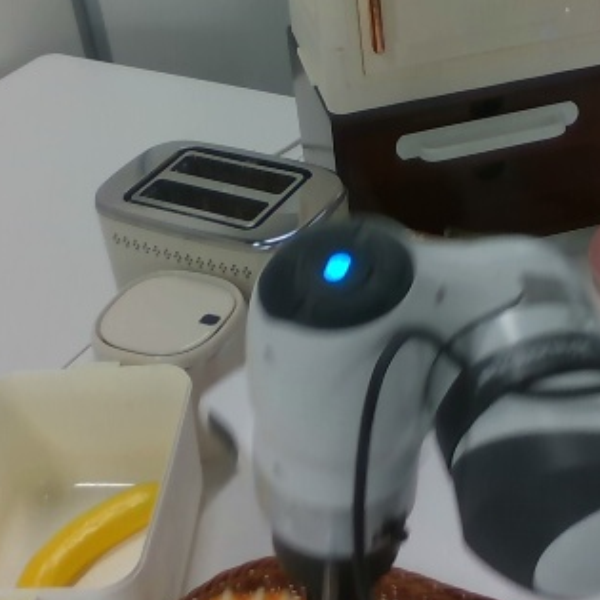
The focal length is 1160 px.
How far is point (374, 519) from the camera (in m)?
0.58
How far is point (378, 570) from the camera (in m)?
0.64
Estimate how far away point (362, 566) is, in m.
0.62
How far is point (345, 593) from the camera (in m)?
0.64
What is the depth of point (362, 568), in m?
0.62
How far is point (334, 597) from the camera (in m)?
0.64
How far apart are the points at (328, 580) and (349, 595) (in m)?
0.02
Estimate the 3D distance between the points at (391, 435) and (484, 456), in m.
0.05
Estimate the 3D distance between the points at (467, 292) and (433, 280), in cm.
2.2
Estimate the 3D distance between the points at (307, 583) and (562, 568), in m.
0.20
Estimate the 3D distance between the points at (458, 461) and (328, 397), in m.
0.07
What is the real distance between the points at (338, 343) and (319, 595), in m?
0.22
